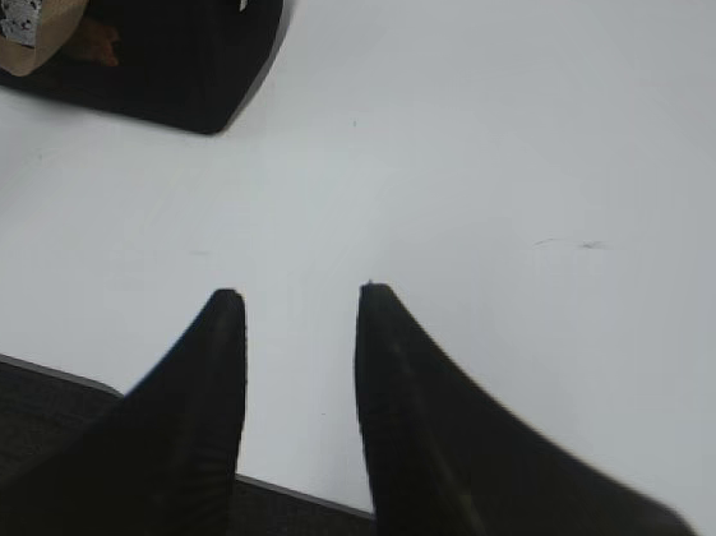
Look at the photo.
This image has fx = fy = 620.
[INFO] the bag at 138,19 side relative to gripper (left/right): Left.
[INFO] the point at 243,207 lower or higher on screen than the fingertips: Higher.
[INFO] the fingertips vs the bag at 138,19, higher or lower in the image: Lower.
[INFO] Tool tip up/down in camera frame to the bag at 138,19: Up.
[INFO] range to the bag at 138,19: 38.1cm.
